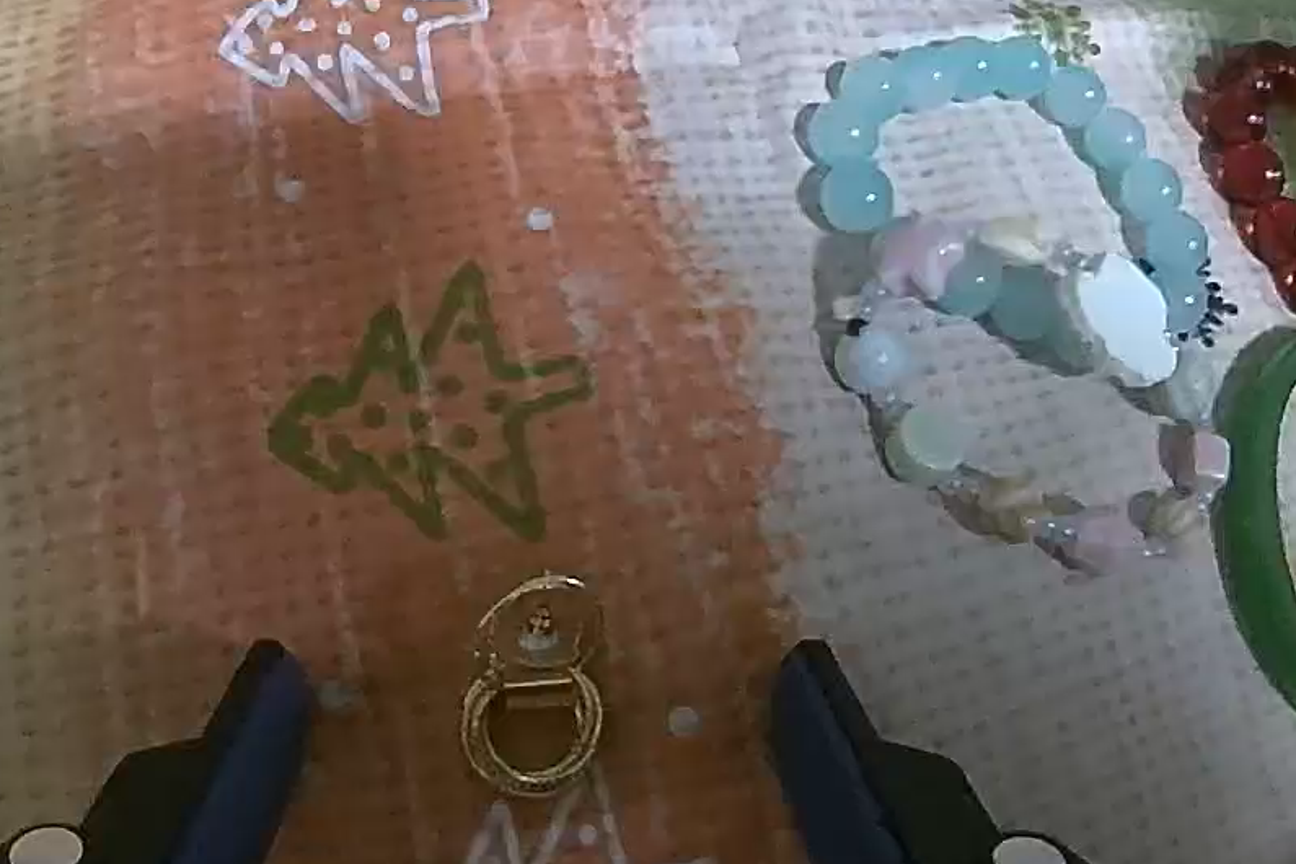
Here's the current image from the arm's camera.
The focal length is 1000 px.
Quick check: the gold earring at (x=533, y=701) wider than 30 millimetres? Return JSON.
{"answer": false}
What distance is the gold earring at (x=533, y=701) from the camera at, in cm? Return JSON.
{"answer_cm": 12.1}
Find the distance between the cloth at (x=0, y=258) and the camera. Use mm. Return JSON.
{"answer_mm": 138}
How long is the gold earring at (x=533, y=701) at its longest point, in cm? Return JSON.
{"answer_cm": 2.8}
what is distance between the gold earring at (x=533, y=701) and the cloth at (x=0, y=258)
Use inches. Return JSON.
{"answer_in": 4.1}
